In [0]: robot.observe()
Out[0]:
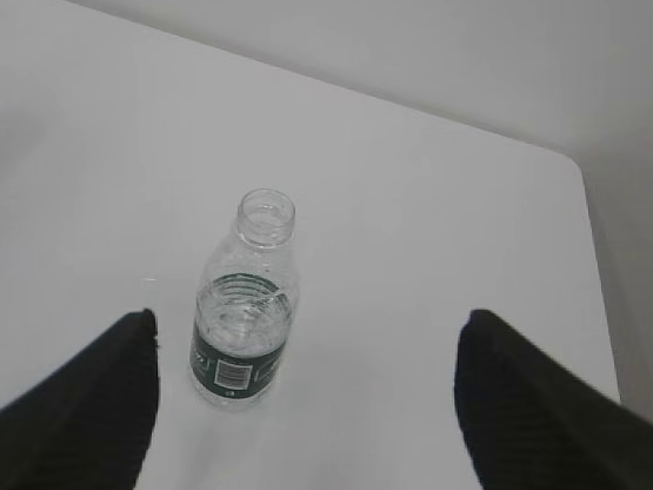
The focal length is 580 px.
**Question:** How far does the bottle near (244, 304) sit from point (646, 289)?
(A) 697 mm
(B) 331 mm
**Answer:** A

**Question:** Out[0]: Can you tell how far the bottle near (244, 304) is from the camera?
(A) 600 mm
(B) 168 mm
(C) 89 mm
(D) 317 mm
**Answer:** D

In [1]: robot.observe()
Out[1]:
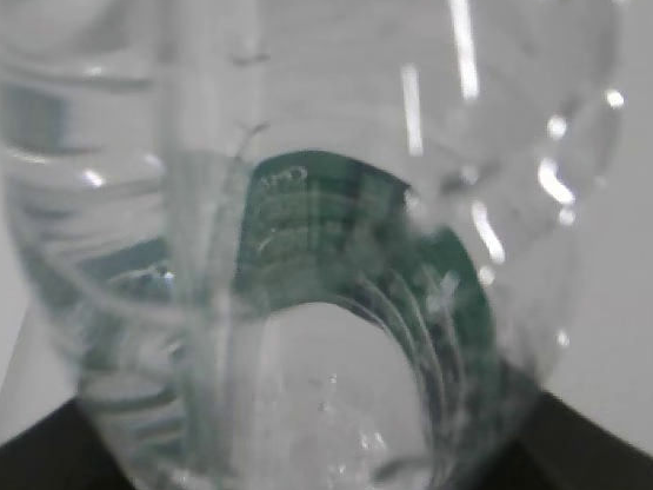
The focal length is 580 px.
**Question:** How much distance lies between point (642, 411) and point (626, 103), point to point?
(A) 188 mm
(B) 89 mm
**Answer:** A

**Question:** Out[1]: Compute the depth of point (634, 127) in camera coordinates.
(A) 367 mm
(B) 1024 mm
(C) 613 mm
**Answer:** A

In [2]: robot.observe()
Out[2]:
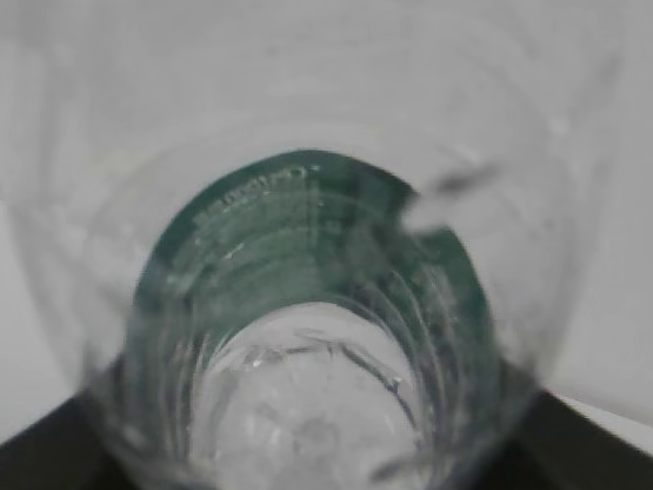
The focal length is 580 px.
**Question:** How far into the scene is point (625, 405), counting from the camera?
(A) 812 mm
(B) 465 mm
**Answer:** B

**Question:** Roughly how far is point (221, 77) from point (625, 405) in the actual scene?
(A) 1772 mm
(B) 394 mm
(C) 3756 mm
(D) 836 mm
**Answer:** B

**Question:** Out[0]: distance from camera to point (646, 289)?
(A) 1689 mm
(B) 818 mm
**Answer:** B

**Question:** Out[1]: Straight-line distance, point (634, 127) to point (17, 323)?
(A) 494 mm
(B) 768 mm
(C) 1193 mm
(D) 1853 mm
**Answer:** A

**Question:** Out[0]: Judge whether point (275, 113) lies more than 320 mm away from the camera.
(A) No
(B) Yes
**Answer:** B

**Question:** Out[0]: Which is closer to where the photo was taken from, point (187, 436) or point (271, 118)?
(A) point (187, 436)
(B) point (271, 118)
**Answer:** A

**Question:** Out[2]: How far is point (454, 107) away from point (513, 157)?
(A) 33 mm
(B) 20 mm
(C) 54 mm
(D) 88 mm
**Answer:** C

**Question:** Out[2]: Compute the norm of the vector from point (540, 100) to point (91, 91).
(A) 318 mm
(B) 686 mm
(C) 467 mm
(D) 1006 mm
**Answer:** A

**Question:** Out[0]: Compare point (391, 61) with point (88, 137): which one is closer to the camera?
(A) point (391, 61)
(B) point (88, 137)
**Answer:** B

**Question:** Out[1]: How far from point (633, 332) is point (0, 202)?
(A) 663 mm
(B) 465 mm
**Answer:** B

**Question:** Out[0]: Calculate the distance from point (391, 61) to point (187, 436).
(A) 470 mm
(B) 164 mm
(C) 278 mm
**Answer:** A

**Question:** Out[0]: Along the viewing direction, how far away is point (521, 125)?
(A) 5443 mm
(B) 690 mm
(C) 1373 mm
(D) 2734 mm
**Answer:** B

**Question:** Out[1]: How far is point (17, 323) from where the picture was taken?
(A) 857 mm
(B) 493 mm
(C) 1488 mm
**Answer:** B

